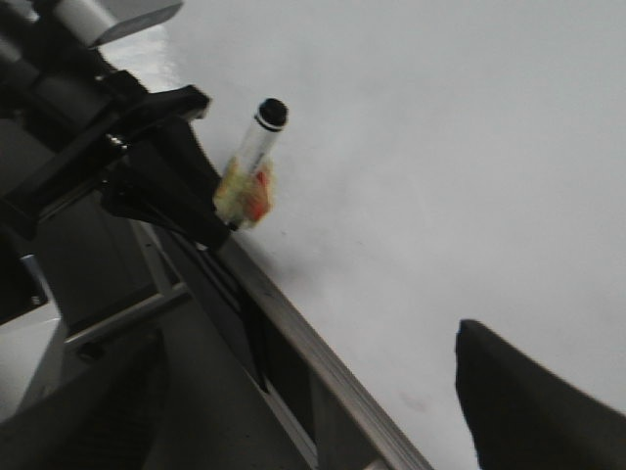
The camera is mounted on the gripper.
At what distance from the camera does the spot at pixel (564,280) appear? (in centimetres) Roughly 25.8 cm.
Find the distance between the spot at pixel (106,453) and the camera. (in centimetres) It's 8.4 cm away.
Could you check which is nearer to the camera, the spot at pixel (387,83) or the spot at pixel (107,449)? Pretty sure it's the spot at pixel (107,449).
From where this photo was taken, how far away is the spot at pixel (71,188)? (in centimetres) 24.7 cm from the camera.
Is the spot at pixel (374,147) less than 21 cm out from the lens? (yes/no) no
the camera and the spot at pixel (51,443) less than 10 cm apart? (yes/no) yes
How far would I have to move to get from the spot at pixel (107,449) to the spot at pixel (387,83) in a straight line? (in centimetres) 32.0 cm or so.
